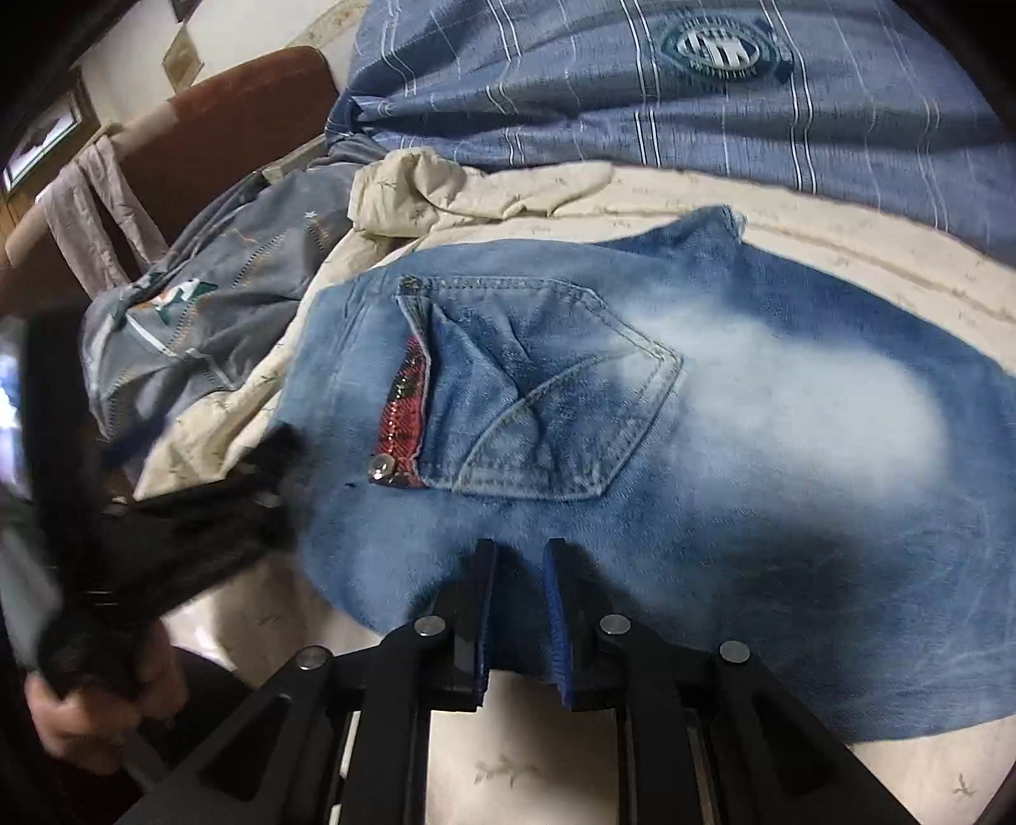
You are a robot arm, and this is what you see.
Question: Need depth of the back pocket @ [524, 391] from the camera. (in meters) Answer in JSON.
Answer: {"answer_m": 0.137}

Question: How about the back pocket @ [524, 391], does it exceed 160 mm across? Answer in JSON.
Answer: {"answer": false}

